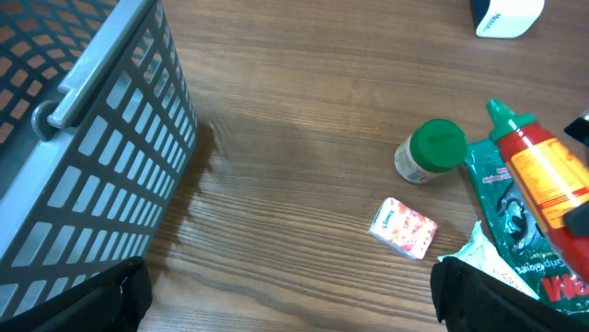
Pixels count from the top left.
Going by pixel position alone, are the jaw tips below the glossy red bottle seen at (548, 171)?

yes

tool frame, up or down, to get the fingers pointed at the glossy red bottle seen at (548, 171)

down

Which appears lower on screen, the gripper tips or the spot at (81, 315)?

the spot at (81, 315)

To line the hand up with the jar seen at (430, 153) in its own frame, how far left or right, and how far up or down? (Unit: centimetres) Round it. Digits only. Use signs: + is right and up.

+17, -8

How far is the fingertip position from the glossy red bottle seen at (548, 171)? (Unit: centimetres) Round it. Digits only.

27

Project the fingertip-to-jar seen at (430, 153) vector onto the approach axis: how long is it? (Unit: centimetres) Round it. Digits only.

27

